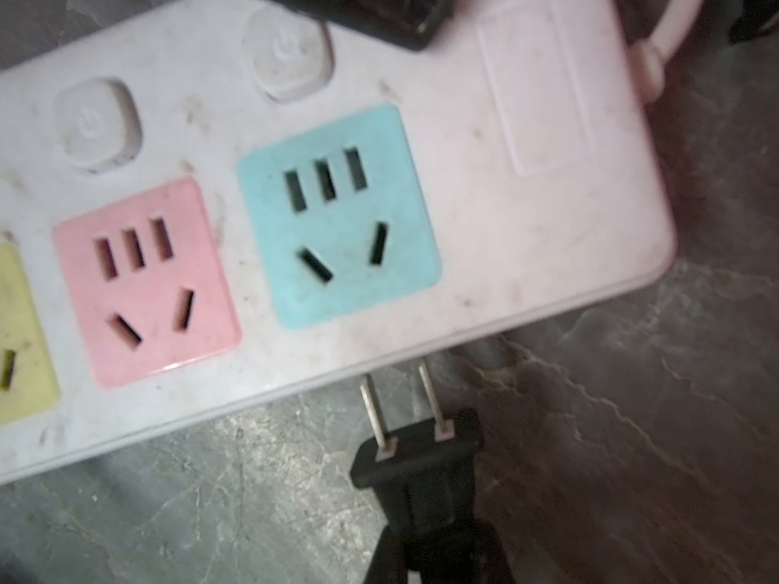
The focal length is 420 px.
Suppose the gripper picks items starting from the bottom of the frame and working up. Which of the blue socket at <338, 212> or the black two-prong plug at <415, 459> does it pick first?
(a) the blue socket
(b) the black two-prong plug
b

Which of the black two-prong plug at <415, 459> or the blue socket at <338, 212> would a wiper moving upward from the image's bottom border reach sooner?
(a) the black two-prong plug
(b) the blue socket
a

